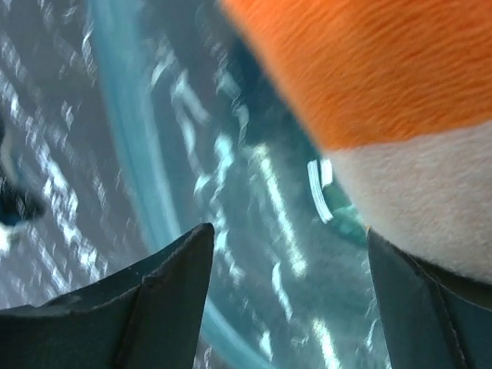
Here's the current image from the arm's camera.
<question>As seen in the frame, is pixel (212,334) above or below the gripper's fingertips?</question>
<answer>below</answer>
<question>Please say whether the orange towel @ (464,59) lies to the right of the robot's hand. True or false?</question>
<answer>true</answer>
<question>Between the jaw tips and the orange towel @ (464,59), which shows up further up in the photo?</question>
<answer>the orange towel @ (464,59)</answer>
